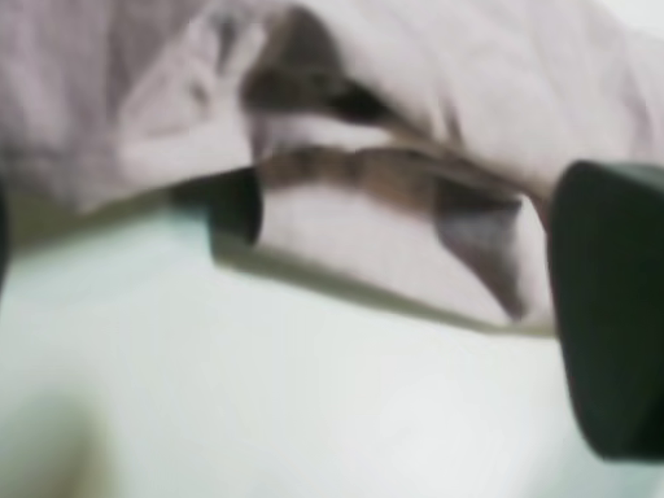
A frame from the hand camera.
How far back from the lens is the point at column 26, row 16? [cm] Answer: 13.8 centimeters
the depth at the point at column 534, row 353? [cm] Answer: 31.5 centimeters
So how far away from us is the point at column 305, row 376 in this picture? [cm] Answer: 23.8 centimeters
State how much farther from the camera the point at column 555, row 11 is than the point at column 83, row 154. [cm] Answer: 8.3 centimeters
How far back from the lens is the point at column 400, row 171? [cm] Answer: 24.1 centimeters
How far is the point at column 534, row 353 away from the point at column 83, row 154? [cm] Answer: 23.2 centimeters
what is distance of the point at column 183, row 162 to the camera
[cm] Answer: 15.9 centimeters
